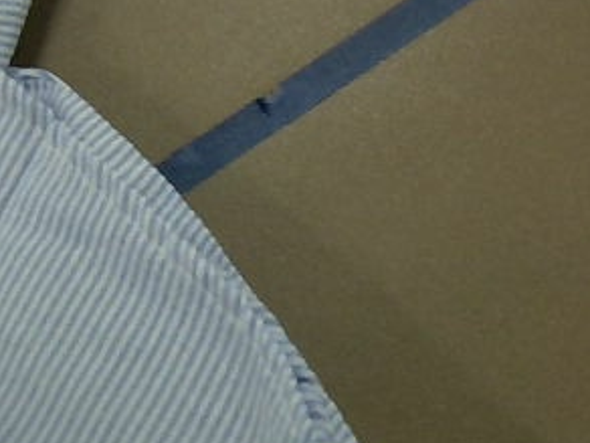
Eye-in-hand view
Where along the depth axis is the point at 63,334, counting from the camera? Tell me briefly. 0.183 m or so.
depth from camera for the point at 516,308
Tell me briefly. About 0.181 m.
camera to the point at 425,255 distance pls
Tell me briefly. Approximately 0.187 m.
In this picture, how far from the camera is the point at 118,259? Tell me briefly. 0.186 m or so.
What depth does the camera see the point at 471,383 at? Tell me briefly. The depth is 0.177 m.
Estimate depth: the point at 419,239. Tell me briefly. Depth: 0.188 m.
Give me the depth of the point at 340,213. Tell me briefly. Maybe 0.192 m.
